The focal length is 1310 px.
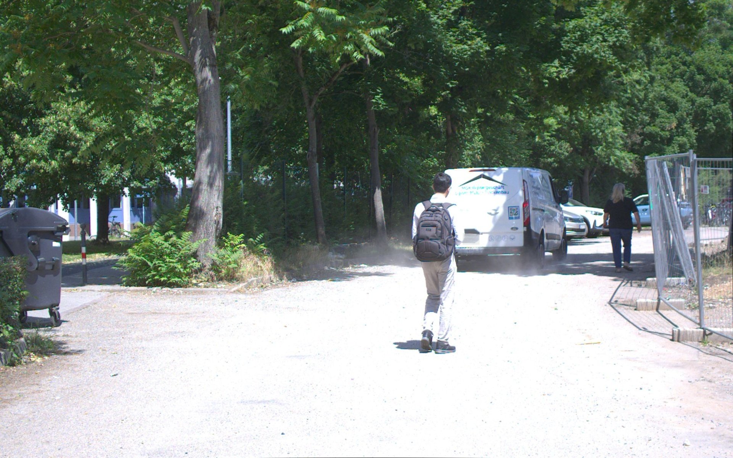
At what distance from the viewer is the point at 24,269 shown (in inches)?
498

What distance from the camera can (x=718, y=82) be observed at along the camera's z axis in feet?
224

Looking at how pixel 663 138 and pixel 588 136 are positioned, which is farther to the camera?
pixel 663 138

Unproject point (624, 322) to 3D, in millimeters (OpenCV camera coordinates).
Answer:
(3216, 1200, 16126)

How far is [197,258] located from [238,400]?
35.5ft

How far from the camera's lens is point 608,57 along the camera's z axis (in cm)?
3364

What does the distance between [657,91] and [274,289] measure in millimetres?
38563

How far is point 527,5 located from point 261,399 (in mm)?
29285

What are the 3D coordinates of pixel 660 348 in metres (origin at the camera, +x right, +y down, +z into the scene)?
(3.05, 1.27, 13.47)

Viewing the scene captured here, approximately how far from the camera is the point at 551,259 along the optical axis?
976 inches

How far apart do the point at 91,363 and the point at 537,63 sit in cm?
2329

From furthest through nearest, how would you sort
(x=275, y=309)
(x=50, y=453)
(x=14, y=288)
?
1. (x=275, y=309)
2. (x=14, y=288)
3. (x=50, y=453)

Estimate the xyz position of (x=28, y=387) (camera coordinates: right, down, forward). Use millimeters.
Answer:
(-2727, 1323, 10646)

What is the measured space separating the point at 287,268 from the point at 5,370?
1174 centimetres

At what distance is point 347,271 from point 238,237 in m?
3.15

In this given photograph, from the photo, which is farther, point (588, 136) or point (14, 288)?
point (588, 136)

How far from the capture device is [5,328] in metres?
11.5

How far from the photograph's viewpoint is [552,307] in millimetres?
18011

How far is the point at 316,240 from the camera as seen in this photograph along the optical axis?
2780 cm

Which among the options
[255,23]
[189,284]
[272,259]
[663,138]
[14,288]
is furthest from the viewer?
[663,138]

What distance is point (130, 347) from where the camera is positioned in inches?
537

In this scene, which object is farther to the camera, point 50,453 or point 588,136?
point 588,136

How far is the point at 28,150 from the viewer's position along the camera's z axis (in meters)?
35.5
